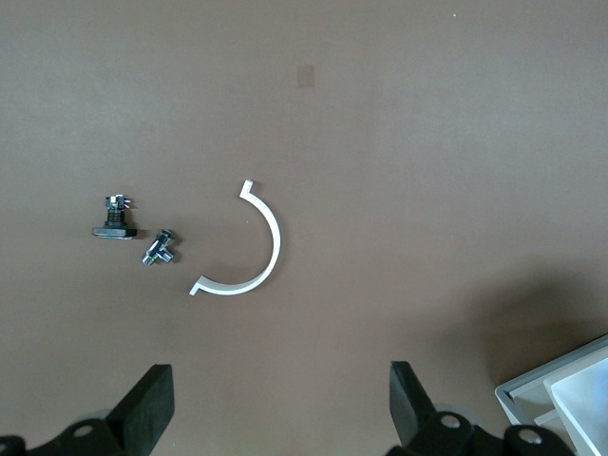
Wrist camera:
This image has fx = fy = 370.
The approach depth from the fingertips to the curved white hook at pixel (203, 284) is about 38.3 cm.
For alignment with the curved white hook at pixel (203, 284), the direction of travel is left.
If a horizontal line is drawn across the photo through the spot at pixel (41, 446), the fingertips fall above it.
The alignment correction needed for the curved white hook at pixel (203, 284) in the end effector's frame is 14.5 cm to the left and 5.0 cm down.
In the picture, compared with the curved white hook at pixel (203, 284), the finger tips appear lower.
